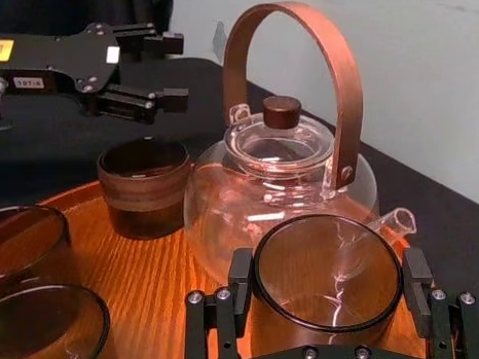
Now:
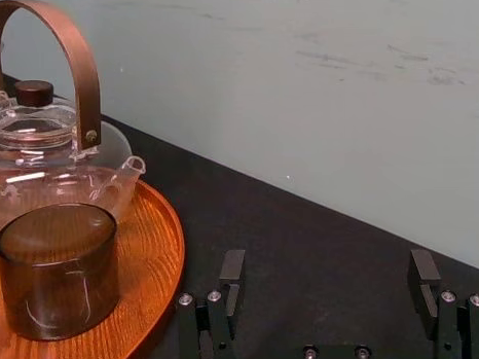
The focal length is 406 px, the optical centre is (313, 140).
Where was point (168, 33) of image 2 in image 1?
[403, 30]
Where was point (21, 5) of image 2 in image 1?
[279, 9]
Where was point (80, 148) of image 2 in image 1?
[334, 187]
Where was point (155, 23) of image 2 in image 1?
[389, 18]
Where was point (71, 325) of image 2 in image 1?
out of view
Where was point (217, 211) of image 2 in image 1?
[468, 266]
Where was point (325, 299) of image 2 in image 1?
out of view
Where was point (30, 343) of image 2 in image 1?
out of view
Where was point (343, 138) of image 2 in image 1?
out of view
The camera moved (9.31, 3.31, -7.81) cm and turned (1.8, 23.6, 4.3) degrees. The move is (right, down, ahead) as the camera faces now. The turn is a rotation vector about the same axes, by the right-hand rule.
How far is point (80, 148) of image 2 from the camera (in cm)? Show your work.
In image 1: (334, 187)
Lens distortion: small
Corrected for the turn = (334, 187) rotated by (-1.8, -23.6, -4.3) degrees = (164, 208)
Disparity in x = 164 - 80 = 84 px
Pixels from centre = 164 - 313 = -149 px
Depth = (focal length × move right - pixels from centre × move ahead) / disparity = (406 × 9.31 - (-149) × (-7.81)) / 84 = (3779.86 - 1163.69) / 84 = 2616.17 / 84 = 31.1 cm
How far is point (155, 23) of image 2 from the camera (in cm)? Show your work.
In image 1: (389, 18)
Lens distortion: small
Corrected for the turn = (389, 18) rotated by (-1.8, -23.6, -4.3) degrees = (210, 31)
Disparity in x = 210 - 155 = 55 px
Pixels from centre = 210 - 313 = -103 px
Depth = (focal length × move right - pixels from centre × move ahead) / disparity = (406 × 9.31 - (-103) × (-7.81)) / 55 = (3779.86 - 804.43) / 55 = 2975.43 / 55 = 54.1 cm
